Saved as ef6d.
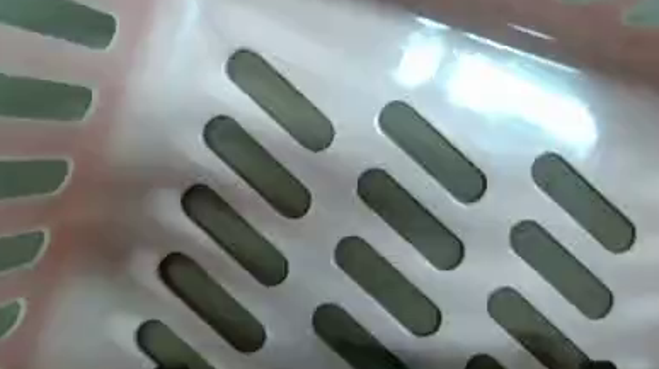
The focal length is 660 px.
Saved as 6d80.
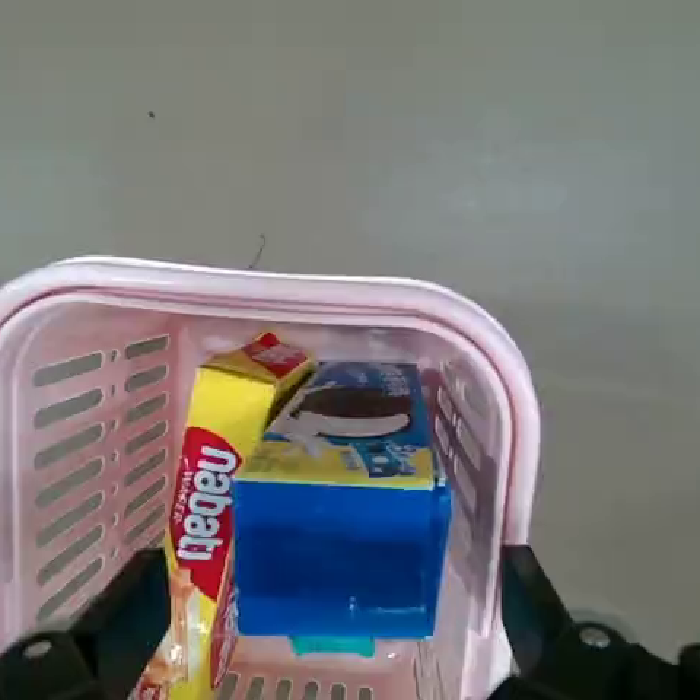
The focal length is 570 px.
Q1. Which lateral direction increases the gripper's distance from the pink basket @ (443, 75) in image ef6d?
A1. left

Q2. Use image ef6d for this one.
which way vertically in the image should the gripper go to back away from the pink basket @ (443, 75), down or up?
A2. down

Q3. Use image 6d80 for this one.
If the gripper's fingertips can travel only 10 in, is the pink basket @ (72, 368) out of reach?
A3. No

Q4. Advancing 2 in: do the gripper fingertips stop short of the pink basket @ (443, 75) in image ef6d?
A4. No

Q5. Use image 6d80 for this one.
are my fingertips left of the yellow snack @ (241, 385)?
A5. No

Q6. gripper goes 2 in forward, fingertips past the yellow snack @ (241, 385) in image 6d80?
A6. No

